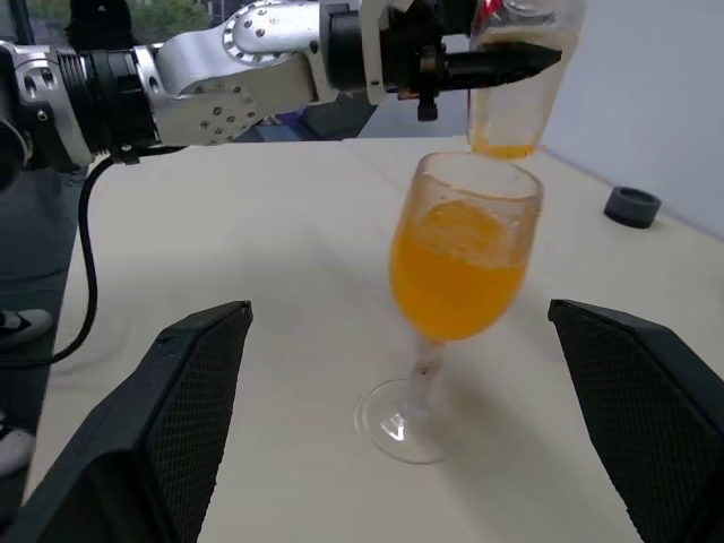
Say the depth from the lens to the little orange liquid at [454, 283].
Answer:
~20.3cm
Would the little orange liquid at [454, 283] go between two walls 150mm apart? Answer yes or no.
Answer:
yes
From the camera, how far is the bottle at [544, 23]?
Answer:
~23.9cm
